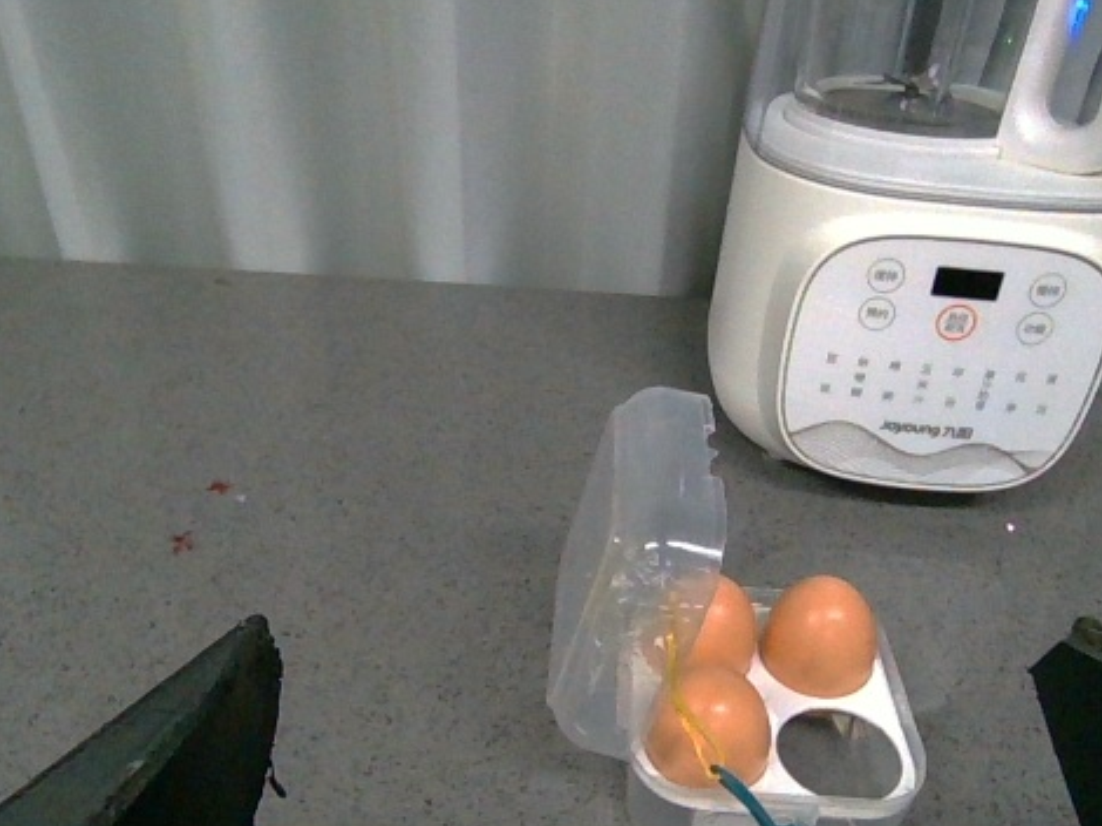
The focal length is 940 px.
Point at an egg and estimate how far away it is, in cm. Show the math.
Pixel: (819, 646)
Edges: (806, 694), (835, 578)
Apparent size = sqrt((835 - 806)^2 + (694 - 578)^2) = 120 px
True size ≈ 4.5 cm
Distance from the camera = focal length * true size / apparent size = 940 * 4.5 / 120 = 35.2 cm
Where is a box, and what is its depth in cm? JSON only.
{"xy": [641, 559], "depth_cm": 24.1}
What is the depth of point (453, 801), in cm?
33.4
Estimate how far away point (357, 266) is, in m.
0.742
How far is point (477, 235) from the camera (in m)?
0.720
